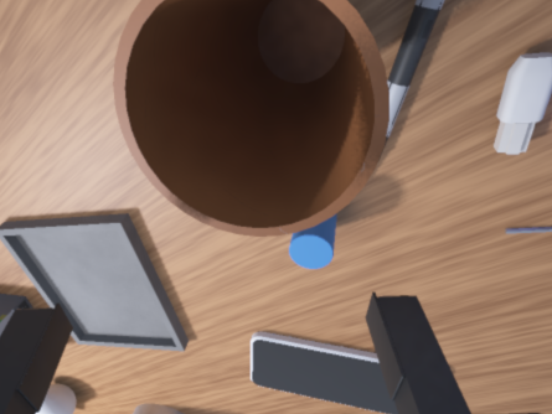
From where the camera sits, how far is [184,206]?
0.105 m

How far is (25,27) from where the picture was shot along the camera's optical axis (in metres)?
0.202

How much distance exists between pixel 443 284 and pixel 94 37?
0.251 metres

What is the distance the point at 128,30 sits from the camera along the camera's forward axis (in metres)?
0.082

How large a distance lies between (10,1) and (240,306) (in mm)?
239

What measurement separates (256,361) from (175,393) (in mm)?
141

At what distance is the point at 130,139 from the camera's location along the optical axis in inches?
3.80

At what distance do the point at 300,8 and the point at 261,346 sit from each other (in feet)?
0.796

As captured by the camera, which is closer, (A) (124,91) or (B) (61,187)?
(A) (124,91)

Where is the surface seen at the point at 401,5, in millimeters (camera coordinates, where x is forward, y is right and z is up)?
(171, 52, 84)

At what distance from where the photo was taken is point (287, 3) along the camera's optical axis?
17.3cm

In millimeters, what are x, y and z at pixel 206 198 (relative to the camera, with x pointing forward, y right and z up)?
(111, -21, 2)

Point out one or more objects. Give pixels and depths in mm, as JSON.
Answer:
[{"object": "phone", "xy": [320, 371], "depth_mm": 307}, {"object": "pen", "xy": [422, 22], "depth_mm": 164}, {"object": "cylinder", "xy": [314, 244], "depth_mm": 201}, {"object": "cup", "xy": [251, 94], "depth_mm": 164}, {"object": "tray", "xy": [97, 279], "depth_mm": 303}, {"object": "plug", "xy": [524, 101], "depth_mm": 172}]

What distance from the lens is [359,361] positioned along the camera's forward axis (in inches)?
11.44

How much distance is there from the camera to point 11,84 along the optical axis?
0.726 ft

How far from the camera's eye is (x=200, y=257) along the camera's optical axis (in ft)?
0.890
